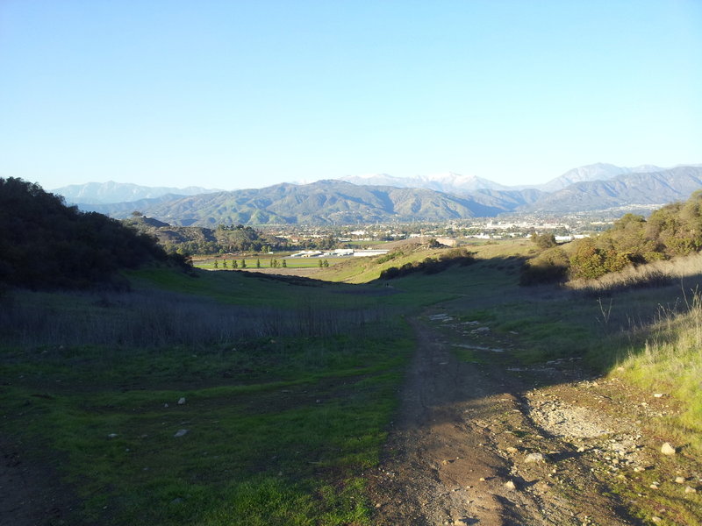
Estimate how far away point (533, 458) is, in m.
6.773
